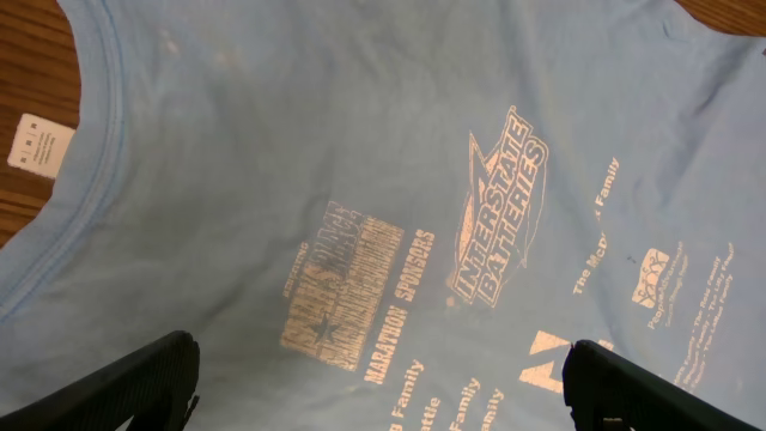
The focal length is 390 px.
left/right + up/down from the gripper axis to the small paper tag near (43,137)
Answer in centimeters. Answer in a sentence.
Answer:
To line the gripper up with the small paper tag near (43,137) in its own frame, it should move 16.6 cm to the left and 2.4 cm up.
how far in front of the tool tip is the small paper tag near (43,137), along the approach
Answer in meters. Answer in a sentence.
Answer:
The forward offset of the small paper tag near (43,137) from the gripper's fingertips along the gripper's pointing direction is 0.115 m.
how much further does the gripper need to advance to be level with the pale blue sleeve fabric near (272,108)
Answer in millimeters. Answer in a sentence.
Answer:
The forward offset of the pale blue sleeve fabric near (272,108) from the gripper's fingertips along the gripper's pointing direction is 144 mm.
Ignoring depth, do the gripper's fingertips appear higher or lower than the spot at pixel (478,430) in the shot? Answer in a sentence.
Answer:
In the shot, the gripper's fingertips appear higher than the spot at pixel (478,430).
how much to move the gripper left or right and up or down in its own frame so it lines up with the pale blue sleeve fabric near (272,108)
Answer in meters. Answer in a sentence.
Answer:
In the gripper frame, pointing the fingers straight at the pale blue sleeve fabric near (272,108) calls for a shift of 0.060 m to the left and 0.032 m up.
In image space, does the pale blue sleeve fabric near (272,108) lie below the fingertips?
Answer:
No.
